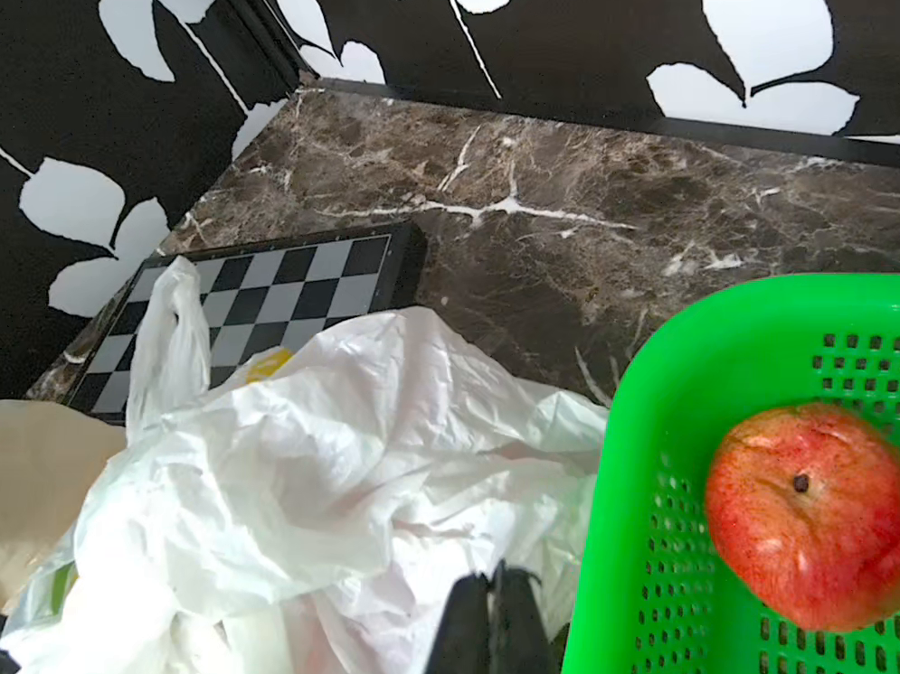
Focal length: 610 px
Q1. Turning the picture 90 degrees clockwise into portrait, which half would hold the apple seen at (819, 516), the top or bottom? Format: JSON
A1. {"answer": "bottom"}

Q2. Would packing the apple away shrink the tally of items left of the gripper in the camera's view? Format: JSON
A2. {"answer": "no"}

